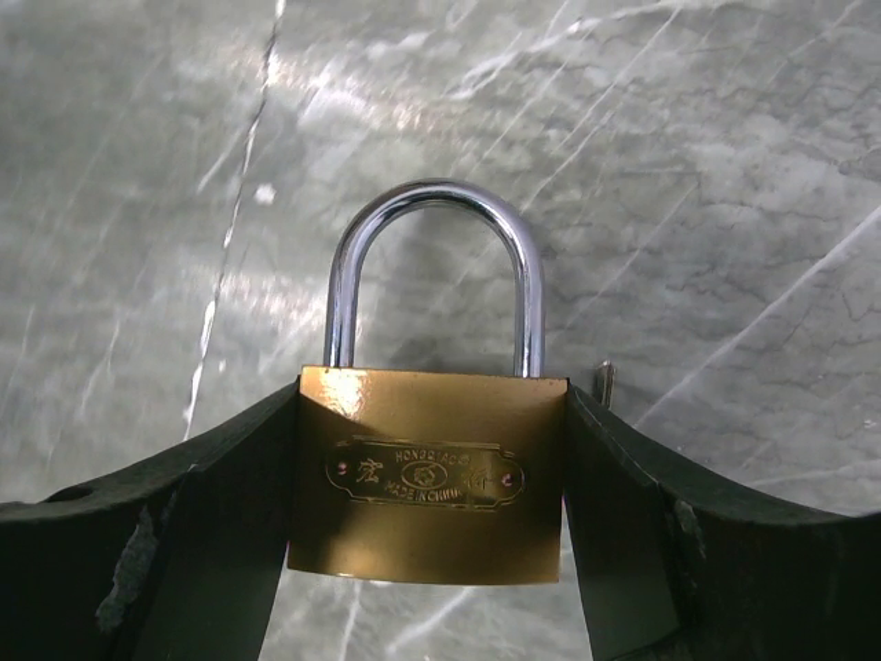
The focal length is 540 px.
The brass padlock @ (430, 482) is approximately 6 cm in width.
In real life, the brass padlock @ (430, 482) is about 10 cm long.
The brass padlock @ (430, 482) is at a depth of 13 cm.
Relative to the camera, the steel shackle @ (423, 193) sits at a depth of 14 cm.
